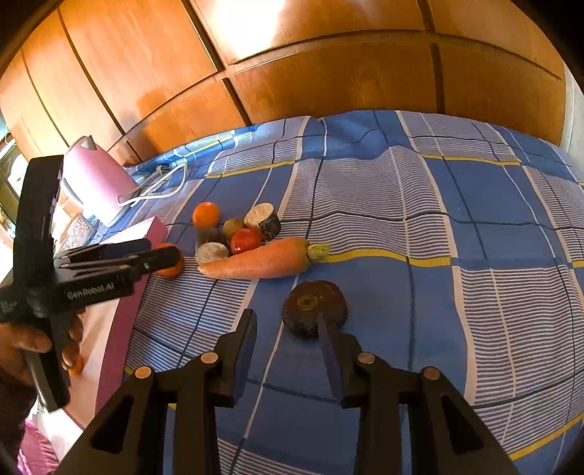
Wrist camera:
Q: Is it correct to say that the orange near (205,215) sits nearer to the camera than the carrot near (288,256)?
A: no
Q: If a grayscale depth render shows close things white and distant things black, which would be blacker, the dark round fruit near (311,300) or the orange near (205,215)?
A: the orange
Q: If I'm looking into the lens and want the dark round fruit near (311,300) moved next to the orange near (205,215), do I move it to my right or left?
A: right
